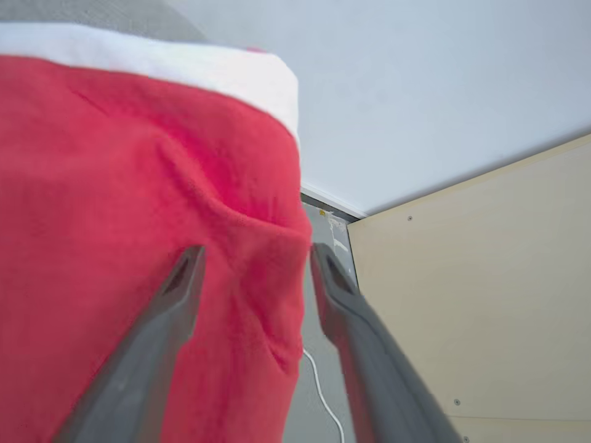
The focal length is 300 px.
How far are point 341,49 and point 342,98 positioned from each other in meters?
0.091

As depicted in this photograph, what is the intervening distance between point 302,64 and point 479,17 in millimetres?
251

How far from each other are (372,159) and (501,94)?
0.812 feet

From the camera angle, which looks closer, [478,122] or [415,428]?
[415,428]

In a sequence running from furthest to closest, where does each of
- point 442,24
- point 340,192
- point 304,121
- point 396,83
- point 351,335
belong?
1. point 340,192
2. point 304,121
3. point 396,83
4. point 442,24
5. point 351,335

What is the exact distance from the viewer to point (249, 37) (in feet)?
1.428

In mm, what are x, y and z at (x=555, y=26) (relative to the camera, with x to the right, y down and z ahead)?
(375, -282, 461)

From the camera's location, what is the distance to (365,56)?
49.3 centimetres

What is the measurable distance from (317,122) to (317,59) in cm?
12.4

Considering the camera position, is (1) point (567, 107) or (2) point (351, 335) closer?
(2) point (351, 335)

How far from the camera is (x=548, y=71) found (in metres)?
0.528

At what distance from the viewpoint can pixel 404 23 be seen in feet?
1.497

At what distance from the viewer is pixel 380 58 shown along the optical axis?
0.500m

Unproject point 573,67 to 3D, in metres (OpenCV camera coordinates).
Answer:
(0.459, -0.254, 0.529)

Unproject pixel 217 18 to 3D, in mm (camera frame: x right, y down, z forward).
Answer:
(-104, -270, 404)

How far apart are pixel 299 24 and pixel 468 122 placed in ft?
1.296

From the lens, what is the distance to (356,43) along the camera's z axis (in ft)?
1.556

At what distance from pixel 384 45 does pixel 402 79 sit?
0.074 metres

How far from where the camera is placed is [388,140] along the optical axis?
64.9 centimetres

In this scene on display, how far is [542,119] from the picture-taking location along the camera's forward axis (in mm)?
622

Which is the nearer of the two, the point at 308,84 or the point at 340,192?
the point at 308,84

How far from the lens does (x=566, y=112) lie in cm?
61.5

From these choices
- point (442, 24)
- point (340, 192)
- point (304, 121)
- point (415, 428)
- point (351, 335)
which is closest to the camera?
point (415, 428)
